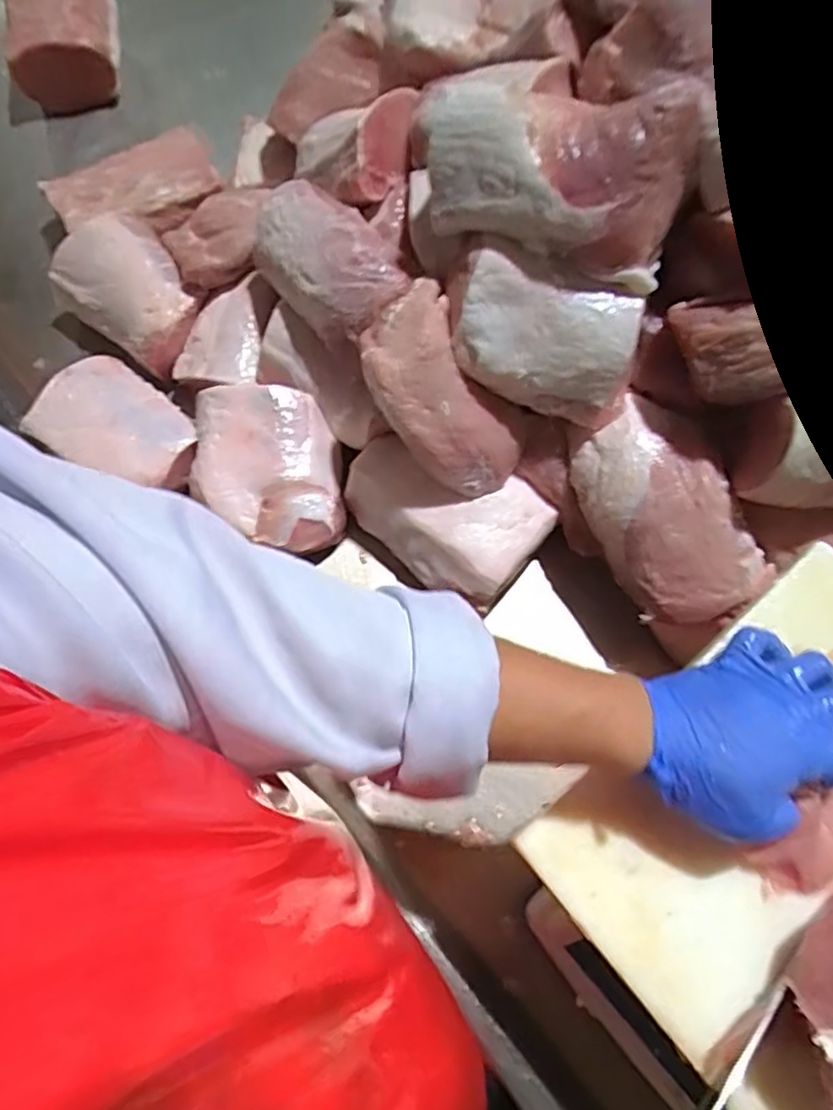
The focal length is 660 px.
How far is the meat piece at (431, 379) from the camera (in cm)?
57.6
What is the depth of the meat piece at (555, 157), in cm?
49.8
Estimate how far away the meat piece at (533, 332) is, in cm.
55.4
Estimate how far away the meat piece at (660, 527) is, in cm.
56.5
